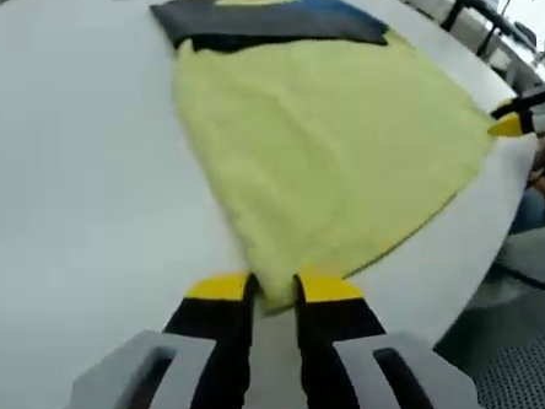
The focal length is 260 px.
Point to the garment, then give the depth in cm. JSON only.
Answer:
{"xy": [329, 139], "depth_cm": 18.1}

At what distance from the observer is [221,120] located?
0.172 m

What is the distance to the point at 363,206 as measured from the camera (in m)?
0.158

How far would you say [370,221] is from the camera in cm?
15.3

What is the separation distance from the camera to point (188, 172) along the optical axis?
0.493 ft

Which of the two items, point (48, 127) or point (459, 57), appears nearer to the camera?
point (48, 127)

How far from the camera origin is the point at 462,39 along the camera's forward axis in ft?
4.479

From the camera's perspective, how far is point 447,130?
21.9 cm

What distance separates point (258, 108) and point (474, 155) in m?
0.221

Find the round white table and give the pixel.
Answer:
(28,182)

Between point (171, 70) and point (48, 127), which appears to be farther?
point (171, 70)

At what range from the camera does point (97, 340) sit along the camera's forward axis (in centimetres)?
9.6

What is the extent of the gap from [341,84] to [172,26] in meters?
0.193

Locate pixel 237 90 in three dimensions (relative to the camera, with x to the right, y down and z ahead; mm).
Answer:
(-27, -87, 189)

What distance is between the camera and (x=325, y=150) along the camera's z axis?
17.5 centimetres

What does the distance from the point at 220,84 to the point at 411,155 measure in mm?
164

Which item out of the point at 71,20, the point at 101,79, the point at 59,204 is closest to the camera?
the point at 59,204

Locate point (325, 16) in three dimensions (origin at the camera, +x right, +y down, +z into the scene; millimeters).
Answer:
(78, -264, 302)

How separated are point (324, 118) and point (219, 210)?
10.9 centimetres
